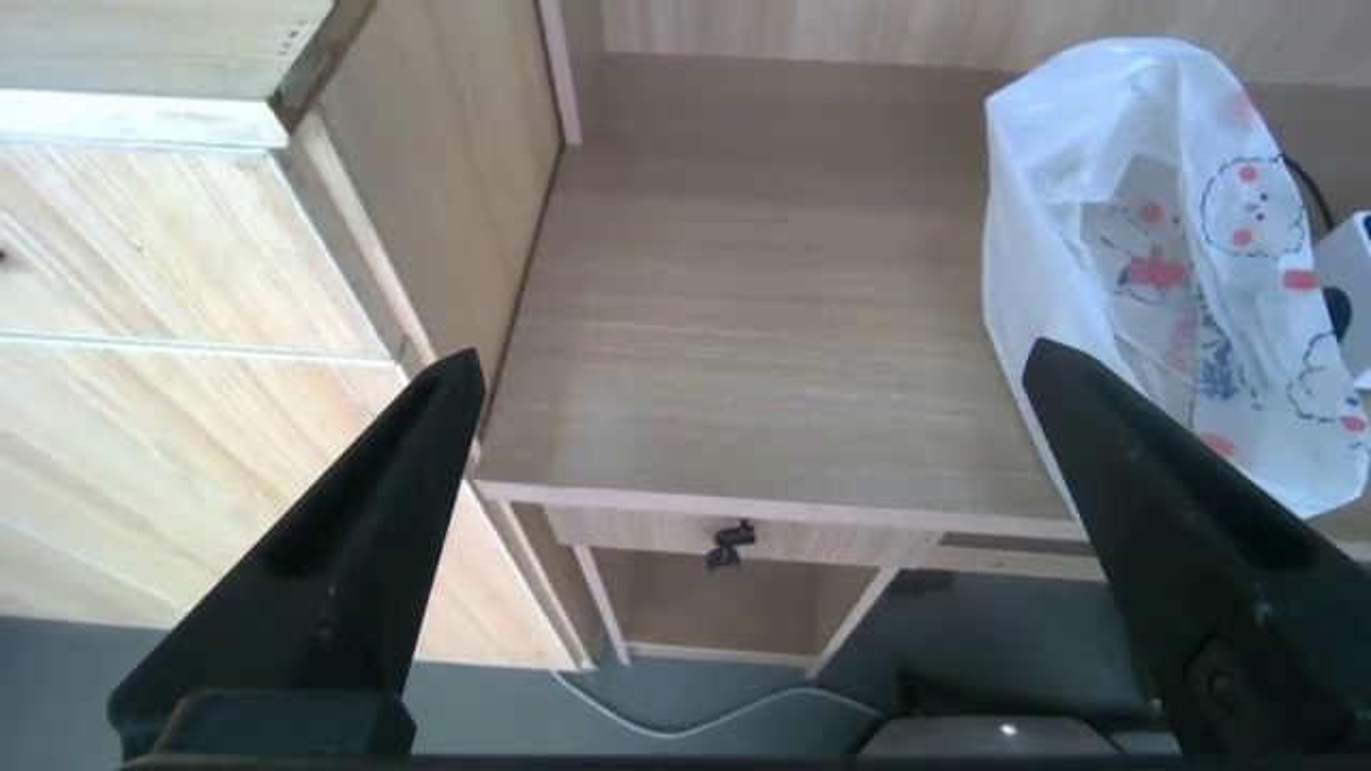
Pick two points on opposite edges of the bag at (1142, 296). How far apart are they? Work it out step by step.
Real size ≈ 19.8 cm
Edges: (992, 340), (1311, 247)
Apparent size = √((1311 − 992)² + (340 − 247)²) = 332 px
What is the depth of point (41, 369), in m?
0.376
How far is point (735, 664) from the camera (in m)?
1.005
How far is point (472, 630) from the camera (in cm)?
79.4
